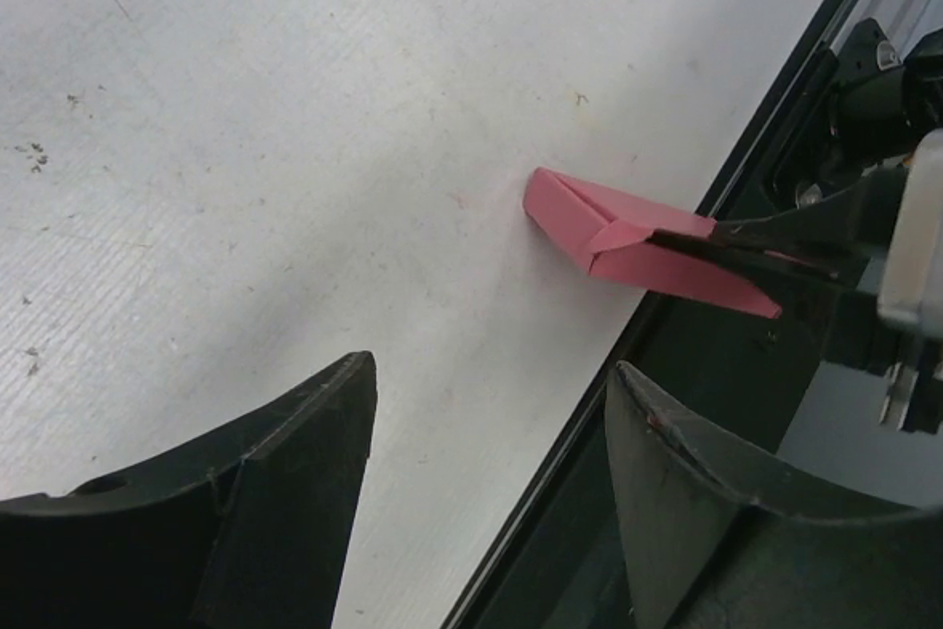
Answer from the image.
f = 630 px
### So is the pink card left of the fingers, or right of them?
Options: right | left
right

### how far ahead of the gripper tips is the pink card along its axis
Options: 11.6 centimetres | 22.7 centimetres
11.6 centimetres

